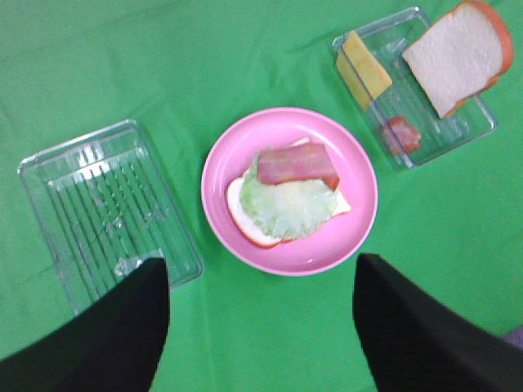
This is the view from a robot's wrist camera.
For the next grasp on the pink meat strip at <306, 161>, shift left or shift right? right
